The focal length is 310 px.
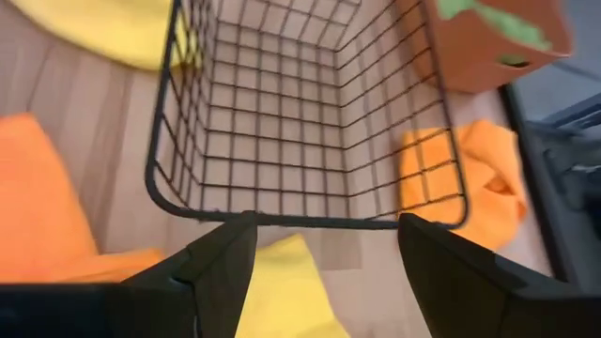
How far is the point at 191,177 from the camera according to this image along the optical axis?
0.27m

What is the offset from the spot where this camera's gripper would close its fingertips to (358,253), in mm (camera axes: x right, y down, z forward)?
(47, 67, 205)

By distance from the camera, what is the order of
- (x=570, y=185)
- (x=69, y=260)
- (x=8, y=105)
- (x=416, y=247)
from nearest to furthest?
1. (x=416, y=247)
2. (x=69, y=260)
3. (x=8, y=105)
4. (x=570, y=185)

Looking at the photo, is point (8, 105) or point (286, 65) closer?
point (8, 105)

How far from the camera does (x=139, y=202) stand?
25.4 cm

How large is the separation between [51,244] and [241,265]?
0.635 ft

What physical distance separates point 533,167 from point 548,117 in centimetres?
218.3

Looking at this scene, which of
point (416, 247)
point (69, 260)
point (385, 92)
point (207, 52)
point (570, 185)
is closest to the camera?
point (416, 247)

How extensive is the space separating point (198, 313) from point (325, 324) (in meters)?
0.24

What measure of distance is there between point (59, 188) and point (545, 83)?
290.9 cm

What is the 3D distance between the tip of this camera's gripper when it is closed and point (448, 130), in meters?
0.18

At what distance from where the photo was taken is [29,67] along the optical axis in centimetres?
25.8

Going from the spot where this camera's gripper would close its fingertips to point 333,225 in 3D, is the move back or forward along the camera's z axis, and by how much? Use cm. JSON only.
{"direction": "forward", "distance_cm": 6.9}

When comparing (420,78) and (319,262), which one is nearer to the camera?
(319,262)

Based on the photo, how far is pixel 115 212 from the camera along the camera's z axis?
0.804 ft

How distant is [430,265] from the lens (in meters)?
0.09

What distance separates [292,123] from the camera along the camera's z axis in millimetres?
336

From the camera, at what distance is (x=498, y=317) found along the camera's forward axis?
0.200ft

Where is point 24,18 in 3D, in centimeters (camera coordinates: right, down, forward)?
(-24.7, -13.5, 27.0)

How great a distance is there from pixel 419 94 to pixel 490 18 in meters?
0.14

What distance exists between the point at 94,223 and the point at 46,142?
7.1 cm

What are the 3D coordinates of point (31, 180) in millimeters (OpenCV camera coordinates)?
(-195, 7, 217)

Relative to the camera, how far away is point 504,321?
0.194 ft

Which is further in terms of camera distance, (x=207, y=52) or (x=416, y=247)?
(x=207, y=52)

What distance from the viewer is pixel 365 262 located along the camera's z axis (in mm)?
314

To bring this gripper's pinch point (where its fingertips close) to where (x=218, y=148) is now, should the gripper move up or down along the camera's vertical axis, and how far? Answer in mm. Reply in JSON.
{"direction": "up", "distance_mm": 39}

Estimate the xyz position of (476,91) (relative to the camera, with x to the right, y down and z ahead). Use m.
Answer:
(0.265, -0.120, 0.461)
